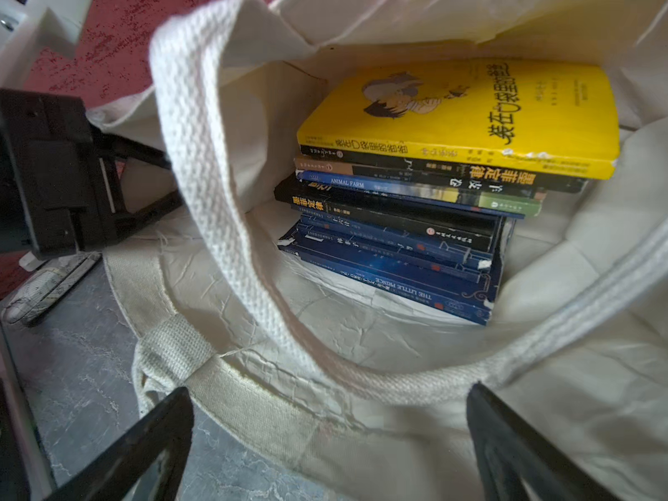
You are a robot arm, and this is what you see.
Between the yellow book seen at (471, 108) and the books seen at (396, 242), the one more in the foreground is the yellow book.
The surface at (24, 337) lies at roughly 15 inches from the camera.
The distance between the lens and the surface at (48, 432) is 12 inches.
The distance between the lens and the surface at (449, 330) is 9 inches.
The surface at (390, 83) is at a depth of 10 inches.
Along the camera's viewing axis, the surface at (415, 255) is 10 inches out.
From the viewpoint of this photo, the surface at (395, 240) is 10 inches away.
